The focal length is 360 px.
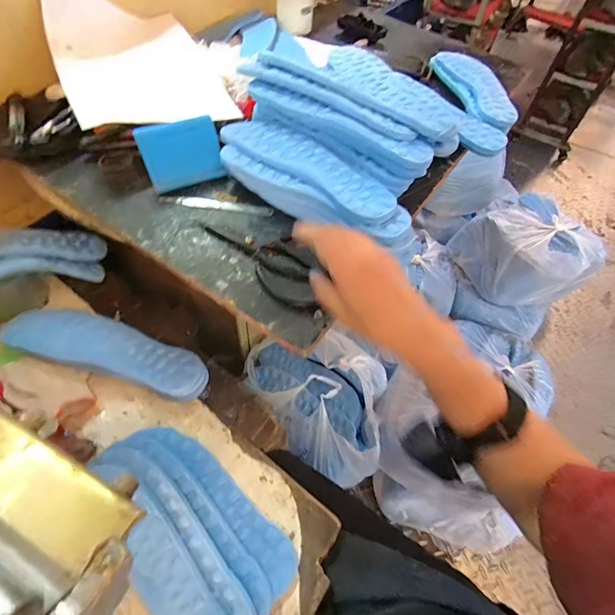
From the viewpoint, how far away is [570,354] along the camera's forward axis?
1.297 metres

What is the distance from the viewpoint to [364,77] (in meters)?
0.546

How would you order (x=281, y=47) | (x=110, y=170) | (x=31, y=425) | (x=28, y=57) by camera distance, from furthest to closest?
(x=281, y=47), (x=28, y=57), (x=110, y=170), (x=31, y=425)

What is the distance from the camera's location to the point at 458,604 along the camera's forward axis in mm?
373

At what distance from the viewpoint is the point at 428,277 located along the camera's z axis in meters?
1.189

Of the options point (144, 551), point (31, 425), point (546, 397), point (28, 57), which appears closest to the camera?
point (31, 425)

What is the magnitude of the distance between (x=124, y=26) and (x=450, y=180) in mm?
999

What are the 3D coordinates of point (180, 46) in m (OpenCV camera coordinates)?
(-0.205, -0.422, 0.583)

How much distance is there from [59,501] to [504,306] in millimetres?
1186

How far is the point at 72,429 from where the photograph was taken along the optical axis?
1.535 feet

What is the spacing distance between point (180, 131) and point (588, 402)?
57.49 inches

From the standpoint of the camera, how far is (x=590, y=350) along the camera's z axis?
130.2cm

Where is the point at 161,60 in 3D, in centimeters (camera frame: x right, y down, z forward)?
(-22.6, -38.1, 55.7)

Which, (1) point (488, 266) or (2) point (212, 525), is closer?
(2) point (212, 525)

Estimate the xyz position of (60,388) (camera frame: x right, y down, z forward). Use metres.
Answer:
(-0.324, 0.106, 0.475)

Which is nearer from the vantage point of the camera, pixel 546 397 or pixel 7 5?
pixel 7 5

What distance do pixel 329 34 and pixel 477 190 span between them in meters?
0.719

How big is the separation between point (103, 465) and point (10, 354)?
0.207m

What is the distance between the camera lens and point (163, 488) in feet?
1.309

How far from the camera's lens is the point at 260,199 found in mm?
473

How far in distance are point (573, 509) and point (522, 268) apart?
871 millimetres

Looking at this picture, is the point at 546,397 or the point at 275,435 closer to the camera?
the point at 275,435

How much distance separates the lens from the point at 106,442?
0.461 metres
